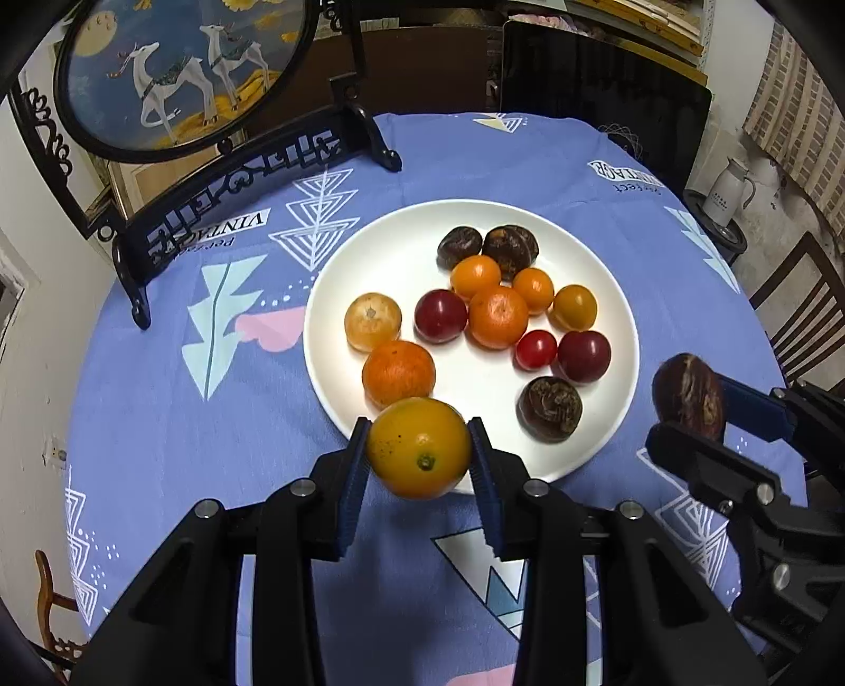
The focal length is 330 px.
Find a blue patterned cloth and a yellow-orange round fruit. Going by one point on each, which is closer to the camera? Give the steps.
Blue patterned cloth: pixel (198, 406), depth ~ 23.1 cm
Yellow-orange round fruit: pixel (418, 441), depth ~ 9.2 cm
Depths: 9.2 < 23.1
Closer: yellow-orange round fruit
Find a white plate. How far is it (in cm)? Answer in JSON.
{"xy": [391, 258], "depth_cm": 28.0}
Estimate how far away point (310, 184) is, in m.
0.379
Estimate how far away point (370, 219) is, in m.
0.331
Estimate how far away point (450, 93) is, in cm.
83.4
